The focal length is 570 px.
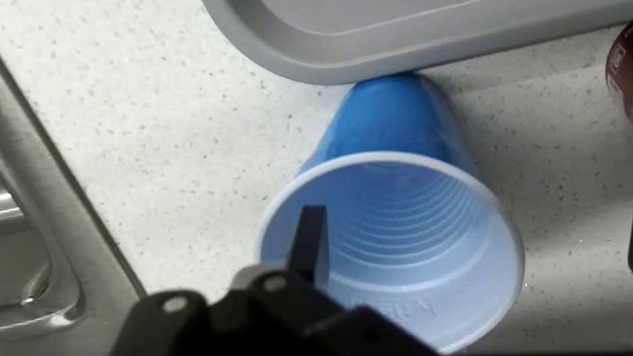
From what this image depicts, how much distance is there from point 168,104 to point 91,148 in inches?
2.32

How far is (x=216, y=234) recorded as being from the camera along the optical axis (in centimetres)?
35.6

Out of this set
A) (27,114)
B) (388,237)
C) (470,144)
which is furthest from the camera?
(27,114)

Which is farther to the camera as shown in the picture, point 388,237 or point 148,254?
point 148,254

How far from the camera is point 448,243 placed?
21.8cm

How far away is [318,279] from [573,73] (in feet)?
0.644

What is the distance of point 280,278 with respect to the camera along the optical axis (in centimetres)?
11.8

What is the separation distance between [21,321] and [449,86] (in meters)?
0.340

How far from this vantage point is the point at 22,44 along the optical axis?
0.310 metres

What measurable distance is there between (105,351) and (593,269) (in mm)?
338

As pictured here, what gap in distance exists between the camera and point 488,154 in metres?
0.295

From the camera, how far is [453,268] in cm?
21.0

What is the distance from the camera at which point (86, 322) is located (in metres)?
0.413

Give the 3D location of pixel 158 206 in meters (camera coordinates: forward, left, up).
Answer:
(0.352, 0.094, -0.017)

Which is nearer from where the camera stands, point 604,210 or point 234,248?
point 604,210

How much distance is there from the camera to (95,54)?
0.305 metres

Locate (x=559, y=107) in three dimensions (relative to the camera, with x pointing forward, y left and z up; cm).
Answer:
(27.4, -12.2, 3.5)

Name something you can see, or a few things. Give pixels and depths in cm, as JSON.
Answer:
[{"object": "speckled counter", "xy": [106, 52], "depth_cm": 30.4}]
